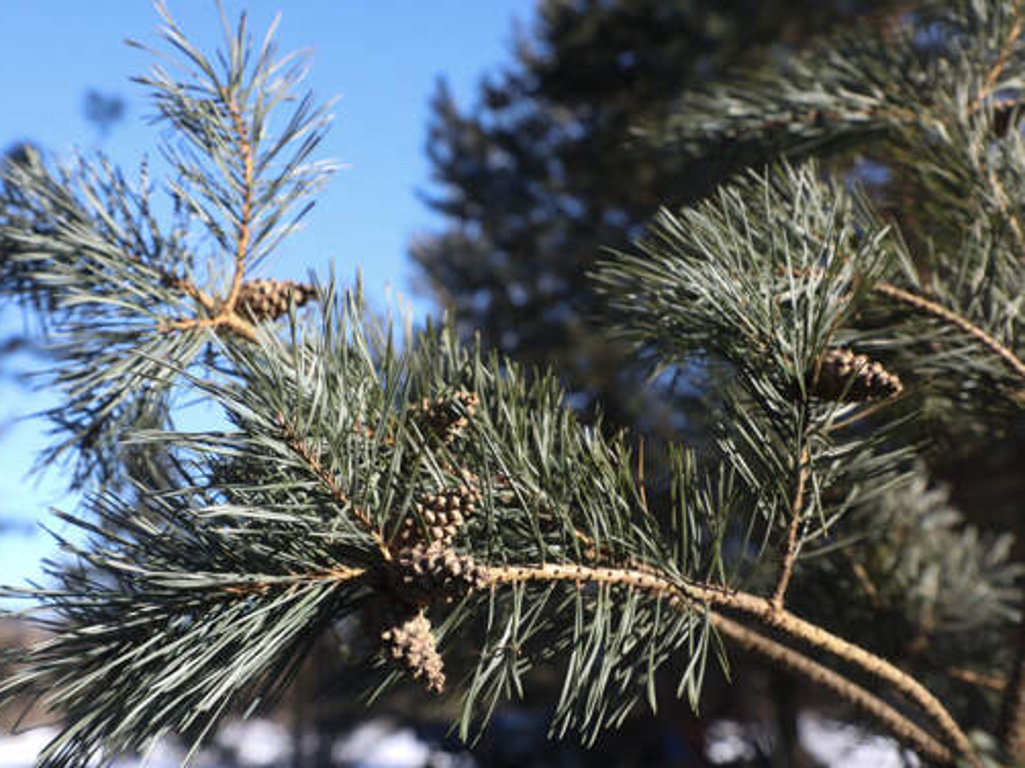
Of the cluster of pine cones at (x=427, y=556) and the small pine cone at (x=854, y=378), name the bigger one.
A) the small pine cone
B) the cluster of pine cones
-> B) the cluster of pine cones
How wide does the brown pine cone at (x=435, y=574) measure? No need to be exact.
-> 23 mm
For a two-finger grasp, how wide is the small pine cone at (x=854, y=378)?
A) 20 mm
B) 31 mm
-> A) 20 mm
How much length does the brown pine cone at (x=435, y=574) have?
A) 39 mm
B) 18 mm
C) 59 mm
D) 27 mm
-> A) 39 mm
